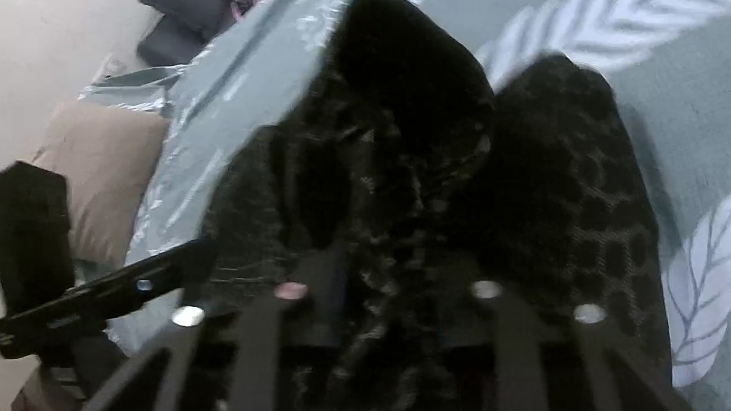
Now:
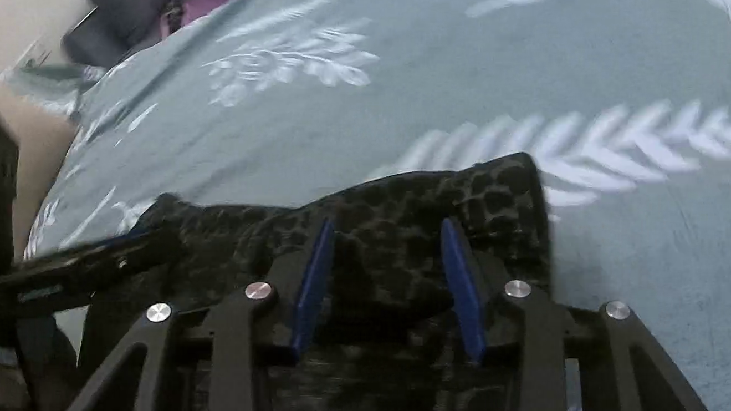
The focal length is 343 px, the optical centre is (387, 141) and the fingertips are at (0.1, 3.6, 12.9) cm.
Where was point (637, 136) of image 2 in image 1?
out of view
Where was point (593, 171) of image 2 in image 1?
[670, 14]
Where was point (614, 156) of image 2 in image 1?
[686, 0]
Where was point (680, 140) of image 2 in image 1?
out of view
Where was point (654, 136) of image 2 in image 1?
out of view
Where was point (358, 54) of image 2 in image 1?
out of view
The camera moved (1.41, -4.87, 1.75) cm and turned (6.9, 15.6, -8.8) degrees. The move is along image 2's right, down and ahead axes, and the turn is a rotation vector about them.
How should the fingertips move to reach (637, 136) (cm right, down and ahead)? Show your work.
Match in image 1: out of view, so can't triangulate
Depth ≈ 16.3 cm
Right of the camera ≈ 14.8 cm
Down from the camera ≈ -0.3 cm
Offset = (right, down, depth) - fingertips = (14.8, -0.3, 16.3) - (0.1, 3.6, 12.9) = (14.7, -3.9, 3.4) cm
Between the fingers? no
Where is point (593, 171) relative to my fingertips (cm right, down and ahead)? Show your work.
Match in image 1: (670, 14)
Lens distortion: too large to triangulate
Depth ≈ 16.2 cm
Right of the camera ≈ 11.3 cm
Down from the camera ≈ 1.6 cm
Offset = (right, down, depth) - fingertips = (11.3, 1.6, 16.2) - (0.1, 3.6, 12.9) = (11.2, -2.0, 3.3) cm
Between the fingers? no
